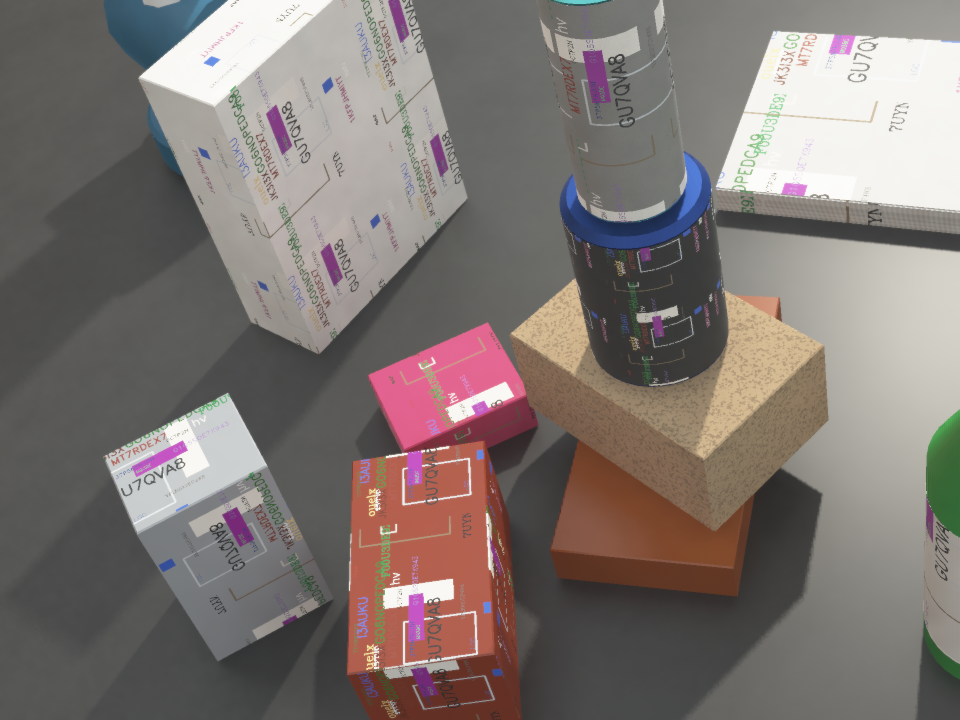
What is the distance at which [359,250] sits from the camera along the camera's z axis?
99.6 cm

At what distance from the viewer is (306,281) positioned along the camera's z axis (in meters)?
0.965

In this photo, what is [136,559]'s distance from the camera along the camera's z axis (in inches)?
36.26

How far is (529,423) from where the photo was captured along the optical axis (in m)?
0.921

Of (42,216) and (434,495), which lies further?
(42,216)

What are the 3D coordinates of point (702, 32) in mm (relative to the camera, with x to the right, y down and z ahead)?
(164, -242, 1140)

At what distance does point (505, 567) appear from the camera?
2.731ft

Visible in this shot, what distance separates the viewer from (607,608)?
83.2 centimetres

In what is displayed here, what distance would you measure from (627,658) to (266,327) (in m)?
0.354

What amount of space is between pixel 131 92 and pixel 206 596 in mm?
554

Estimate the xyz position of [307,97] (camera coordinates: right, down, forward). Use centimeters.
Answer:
(-10.1, -15.4, 90.6)

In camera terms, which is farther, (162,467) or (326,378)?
(326,378)

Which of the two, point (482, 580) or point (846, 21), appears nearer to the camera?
point (482, 580)

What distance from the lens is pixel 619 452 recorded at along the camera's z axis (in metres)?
0.843

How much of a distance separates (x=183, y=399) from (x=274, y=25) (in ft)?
0.841

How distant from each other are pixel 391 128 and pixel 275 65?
0.121 metres

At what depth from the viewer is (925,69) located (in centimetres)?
103.5
